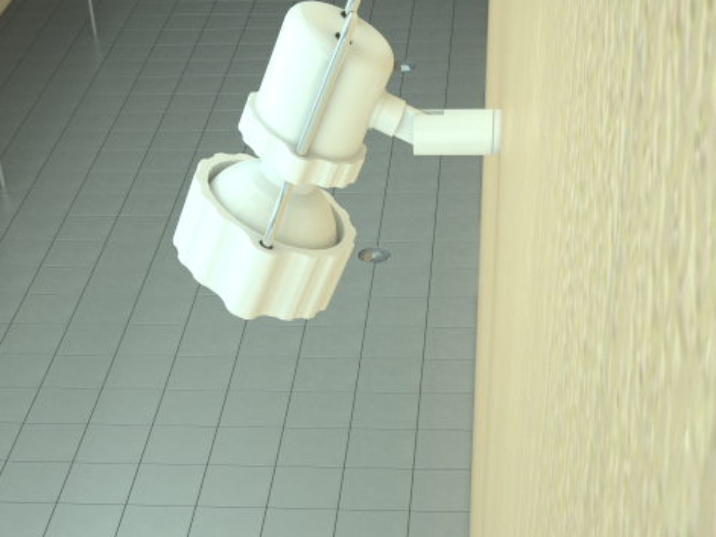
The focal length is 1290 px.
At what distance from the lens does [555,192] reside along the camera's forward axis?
0.22 metres

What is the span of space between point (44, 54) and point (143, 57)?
0.78m

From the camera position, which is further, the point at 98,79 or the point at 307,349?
the point at 98,79

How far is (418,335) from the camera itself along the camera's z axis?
7149 mm

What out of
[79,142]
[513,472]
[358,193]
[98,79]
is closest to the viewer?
[513,472]

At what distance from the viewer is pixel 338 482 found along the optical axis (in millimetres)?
5990

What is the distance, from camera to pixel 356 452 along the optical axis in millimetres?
6204

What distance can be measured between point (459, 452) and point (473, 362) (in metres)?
0.80

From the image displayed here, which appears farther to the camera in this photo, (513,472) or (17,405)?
(17,405)

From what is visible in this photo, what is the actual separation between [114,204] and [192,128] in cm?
120

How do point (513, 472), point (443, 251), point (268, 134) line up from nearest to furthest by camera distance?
point (513, 472), point (268, 134), point (443, 251)

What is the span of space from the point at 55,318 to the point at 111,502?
1777mm

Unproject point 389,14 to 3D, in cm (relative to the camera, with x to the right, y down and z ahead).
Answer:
(25, -185, 1156)

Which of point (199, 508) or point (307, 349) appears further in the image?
point (307, 349)

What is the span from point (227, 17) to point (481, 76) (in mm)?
2388

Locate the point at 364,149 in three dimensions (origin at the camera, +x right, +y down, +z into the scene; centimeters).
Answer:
(0, -7, 93)

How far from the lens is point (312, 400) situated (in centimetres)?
662

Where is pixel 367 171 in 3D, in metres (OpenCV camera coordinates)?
(0.06, -0.57, 8.99)

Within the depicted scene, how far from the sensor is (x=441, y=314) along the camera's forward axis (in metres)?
7.34

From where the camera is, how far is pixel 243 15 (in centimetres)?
1165

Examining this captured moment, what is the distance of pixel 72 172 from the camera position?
913 cm

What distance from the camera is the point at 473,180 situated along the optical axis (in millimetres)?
8815

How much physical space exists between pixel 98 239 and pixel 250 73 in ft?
8.74
